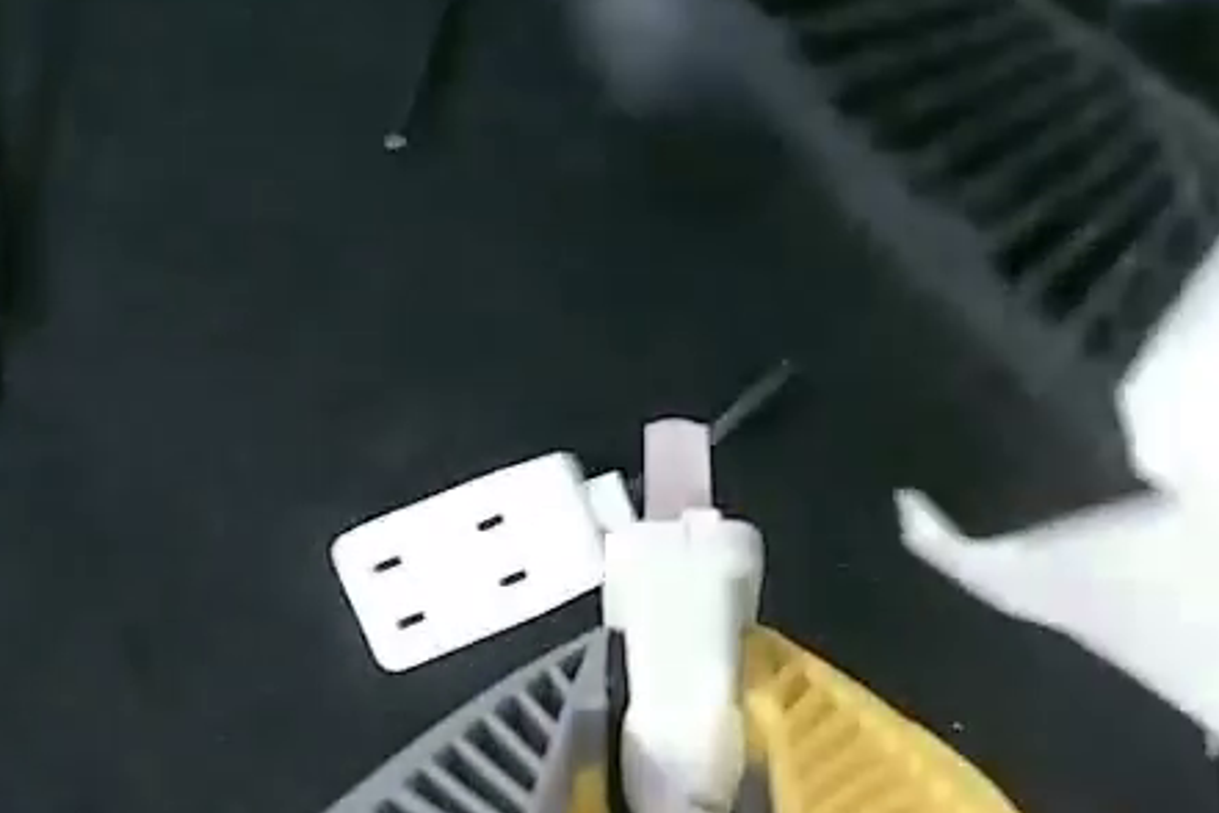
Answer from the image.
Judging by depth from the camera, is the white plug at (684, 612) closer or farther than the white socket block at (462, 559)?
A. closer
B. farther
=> A
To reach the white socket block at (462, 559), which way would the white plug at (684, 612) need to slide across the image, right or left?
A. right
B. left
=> B
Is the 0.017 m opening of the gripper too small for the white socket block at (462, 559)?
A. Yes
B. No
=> A
